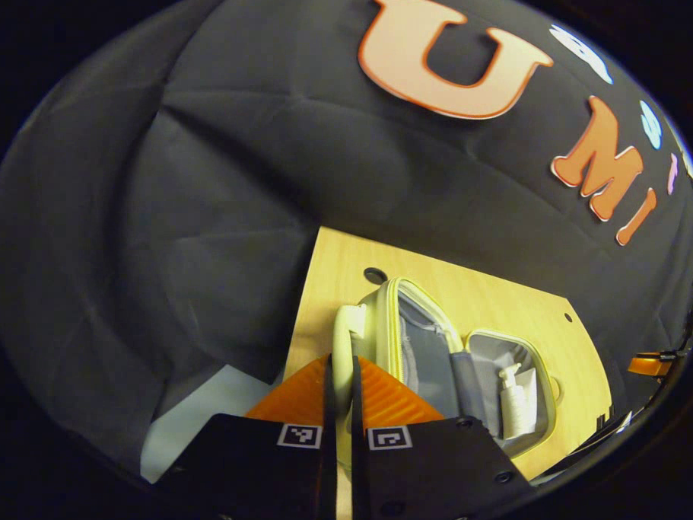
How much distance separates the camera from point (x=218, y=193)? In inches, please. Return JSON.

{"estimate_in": 18.7}

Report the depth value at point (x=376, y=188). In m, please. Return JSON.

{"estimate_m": 0.498}

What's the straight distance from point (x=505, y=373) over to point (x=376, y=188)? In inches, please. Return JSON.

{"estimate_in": 20.6}

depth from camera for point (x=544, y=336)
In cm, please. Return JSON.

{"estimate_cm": 55.0}

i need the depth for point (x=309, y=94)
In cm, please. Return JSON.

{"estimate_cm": 34.5}

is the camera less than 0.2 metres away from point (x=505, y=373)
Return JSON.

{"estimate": false}

